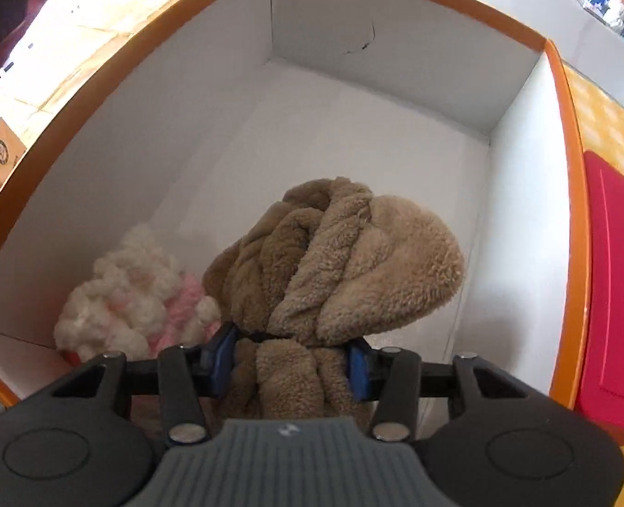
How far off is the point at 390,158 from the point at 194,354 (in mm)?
204

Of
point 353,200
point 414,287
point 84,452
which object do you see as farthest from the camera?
point 353,200

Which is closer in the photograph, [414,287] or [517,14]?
[414,287]

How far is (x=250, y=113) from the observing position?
255mm

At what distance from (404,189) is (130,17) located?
399mm

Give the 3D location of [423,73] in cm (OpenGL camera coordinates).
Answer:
(8.5, 13.3, -22.5)

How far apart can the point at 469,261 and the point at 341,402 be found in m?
0.157

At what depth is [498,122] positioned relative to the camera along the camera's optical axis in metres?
0.233

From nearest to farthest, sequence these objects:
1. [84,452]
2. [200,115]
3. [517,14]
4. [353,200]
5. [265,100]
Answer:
1. [84,452]
2. [353,200]
3. [200,115]
4. [265,100]
5. [517,14]

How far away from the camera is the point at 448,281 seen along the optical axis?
0.103 meters

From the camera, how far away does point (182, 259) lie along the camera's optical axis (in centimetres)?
20.9

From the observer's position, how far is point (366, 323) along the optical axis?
105 millimetres

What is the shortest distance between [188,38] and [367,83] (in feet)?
0.485

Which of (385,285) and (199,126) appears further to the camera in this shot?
(199,126)

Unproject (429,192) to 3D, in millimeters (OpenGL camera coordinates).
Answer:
(85, 44, -239)

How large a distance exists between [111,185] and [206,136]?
97 millimetres

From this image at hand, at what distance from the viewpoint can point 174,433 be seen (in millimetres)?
55

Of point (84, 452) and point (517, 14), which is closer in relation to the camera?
point (84, 452)

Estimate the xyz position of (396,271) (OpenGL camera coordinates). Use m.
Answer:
(0.027, -0.006, -0.107)

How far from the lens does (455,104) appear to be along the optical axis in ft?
0.777

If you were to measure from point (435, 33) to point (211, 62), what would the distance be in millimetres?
151

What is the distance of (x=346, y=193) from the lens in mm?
134

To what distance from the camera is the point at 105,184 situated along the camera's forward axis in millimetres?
158
